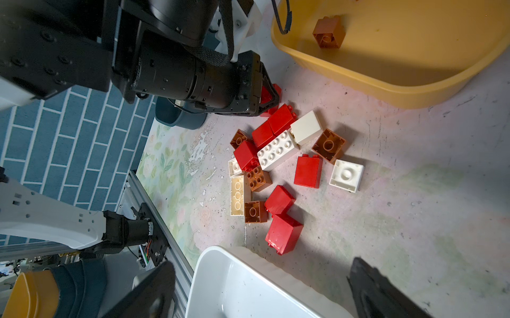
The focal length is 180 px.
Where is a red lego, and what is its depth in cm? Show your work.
Position in the image: (309, 168)
Opposite edges: (306, 186), (310, 157)
Size in the image = √((310 - 306)² + (186 - 157)²) = 29 px
Real size ≈ 3.8 cm
Depth = focal length × real size / size in the image = 180 × 3.8 / 29 = 23.6 cm
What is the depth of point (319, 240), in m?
0.24
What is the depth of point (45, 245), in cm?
59.6
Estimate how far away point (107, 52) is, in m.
0.13
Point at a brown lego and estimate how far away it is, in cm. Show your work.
Position in the image: (328, 31)
Opposite edges: (313, 34), (345, 31)
Size in the image = √((345 - 313)² + (34 - 31)²) = 32 px
Real size ≈ 4.4 cm
Depth = focal length × real size / size in the image = 180 × 4.4 / 32 = 24.8 cm
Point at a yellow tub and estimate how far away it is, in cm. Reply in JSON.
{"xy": [417, 48], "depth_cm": 20.7}
